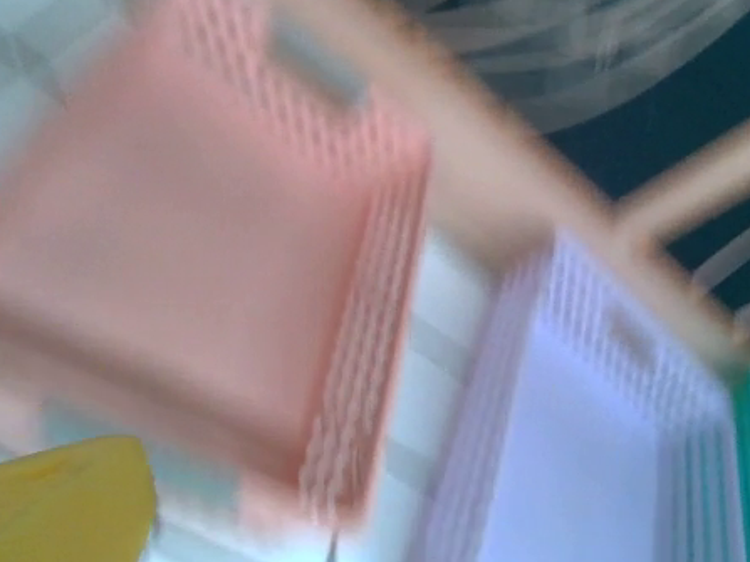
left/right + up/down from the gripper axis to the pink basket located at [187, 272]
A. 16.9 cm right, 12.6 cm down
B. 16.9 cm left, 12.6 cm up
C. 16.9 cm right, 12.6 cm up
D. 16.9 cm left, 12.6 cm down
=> D
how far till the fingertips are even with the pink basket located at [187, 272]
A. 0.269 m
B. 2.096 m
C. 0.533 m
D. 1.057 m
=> A
